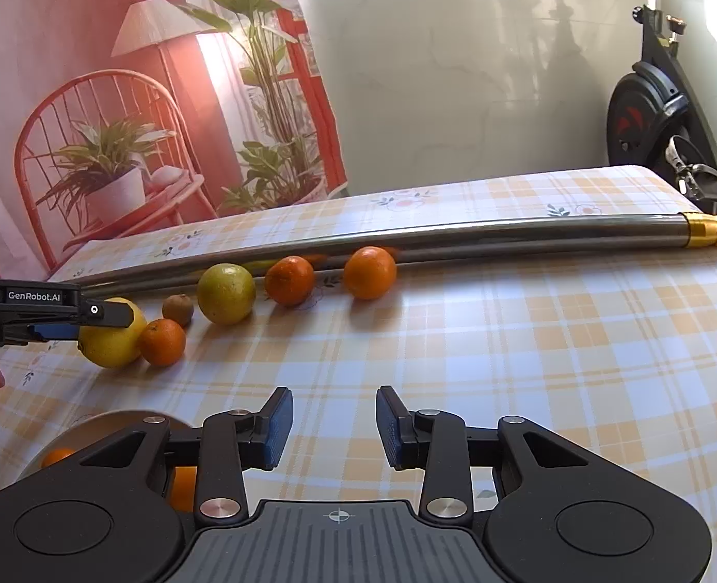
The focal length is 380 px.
**Compared with the spot at pixel (x=664, y=347), is the spot at pixel (x=127, y=38) closer to the camera? Answer yes or no.**
no

**If you measured straight from the spot at pixel (x=438, y=142) to the spot at pixel (x=119, y=102) with a ruler, what would you get? In m, please. Tell me briefly.**
Best guess: 1.023 m.

**Estimate the distance between the camera and the spot at pixel (x=438, y=142). In m, please. Answer in a sentence.**
I'd say 1.278 m.

**What depth does the camera see the spot at pixel (x=568, y=77) at? In m, please. Tell me briefly.**
Depth: 1.054 m.

**Work out how far the spot at pixel (x=311, y=194) is from the camera's viewpoint. In m, please. Answer in a sentence.**
The camera is 1.145 m from the spot at pixel (x=311, y=194).

**How far from the camera would you say the spot at pixel (x=448, y=360) is? In m, please. Tell me briefly.**
Maybe 0.221 m.

**depth from camera for the spot at pixel (x=119, y=102)
In m, please. Answer in a sentence.**
The depth is 0.635 m.

**how far is it the spot at pixel (x=311, y=194) to the spot at pixel (x=448, y=360)
In m, please. Answer in a sentence.**
I'd say 1.003 m.

